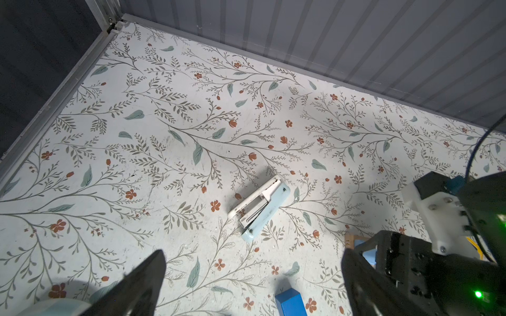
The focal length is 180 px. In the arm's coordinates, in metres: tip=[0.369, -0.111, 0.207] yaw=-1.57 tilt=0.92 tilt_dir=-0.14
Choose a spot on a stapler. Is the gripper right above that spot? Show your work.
Stapler: pixel (258, 209)
Spot straight below the gripper: (229, 252)
Error right in the image ≈ 0.040 m
Error up in the image ≈ 0.055 m
Image right, in the arm's axes = (cos(yaw), sin(yaw)) = (cos(-1.57), sin(-1.57)) = (0.001, -1.000)
Image up, in the arm's axes = (-sin(yaw), cos(yaw)) = (1.000, 0.001)
Move = error right × image right + error up × image up = 0.040 × (0.001, -1.000) + 0.055 × (1.000, 0.001) = (0.055, -0.040) m
New position = tip + move = (0.369, -0.111) + (0.055, -0.040) = (0.424, -0.151) m
Length of the move = √(0.055² + (-0.040)²) = 0.068 m
Lined up (within 0.02 m)? 0.068 ≥ 0.02, so no
